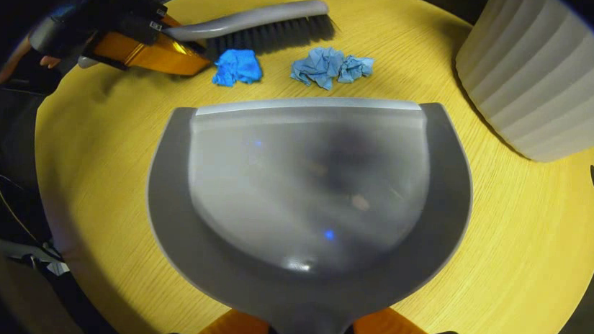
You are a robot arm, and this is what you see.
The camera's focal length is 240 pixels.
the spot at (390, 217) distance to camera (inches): 5.7
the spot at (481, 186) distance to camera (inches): 5.9
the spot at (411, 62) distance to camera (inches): 8.0
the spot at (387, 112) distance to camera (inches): 6.4
